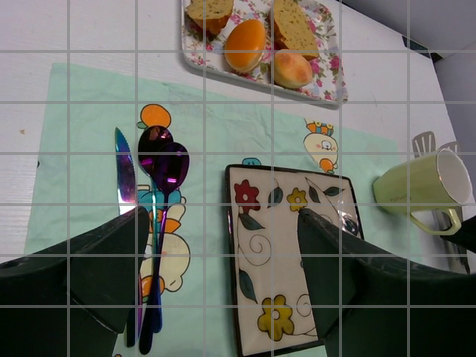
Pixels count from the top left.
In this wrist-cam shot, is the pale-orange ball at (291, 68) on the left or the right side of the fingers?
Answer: Right
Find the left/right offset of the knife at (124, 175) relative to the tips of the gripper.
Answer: 0.108 m left
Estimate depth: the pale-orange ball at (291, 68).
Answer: 0.413 m
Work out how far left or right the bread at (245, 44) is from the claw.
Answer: 0.020 m right
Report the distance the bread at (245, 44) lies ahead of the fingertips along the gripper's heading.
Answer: 0.296 m
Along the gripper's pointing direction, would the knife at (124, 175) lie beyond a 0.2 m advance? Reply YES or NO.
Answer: NO
